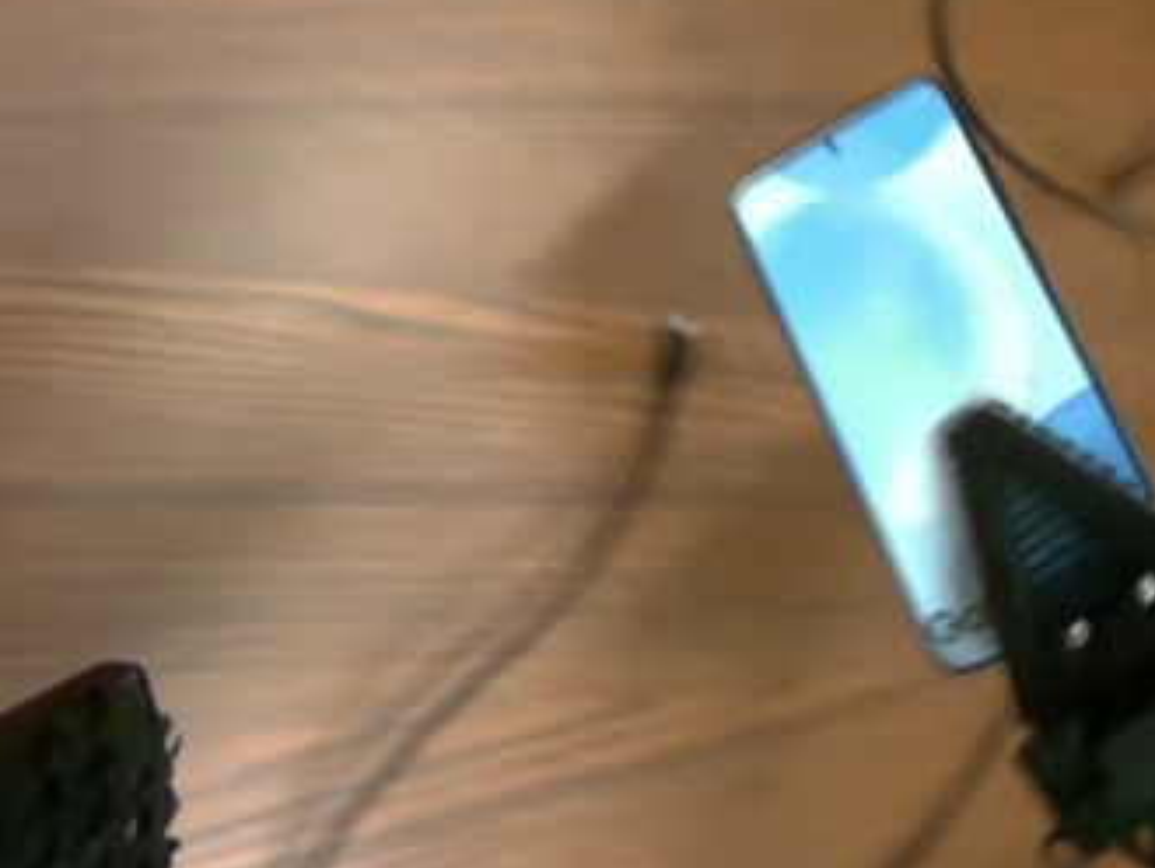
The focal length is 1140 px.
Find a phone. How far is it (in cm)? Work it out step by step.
Pixel: (915, 306)
Endpoints: (834, 430), (1062, 313)
Size in the image = √((1062 - 834)² + (430 - 313)²) = 256 px
True size ≈ 7.2 cm
Distance from the camera = focal length × true size / size in the image = 1140 × 7.2 / 256 = 32.1 cm
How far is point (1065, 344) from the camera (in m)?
0.307
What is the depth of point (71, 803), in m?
0.084
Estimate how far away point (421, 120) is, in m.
0.443
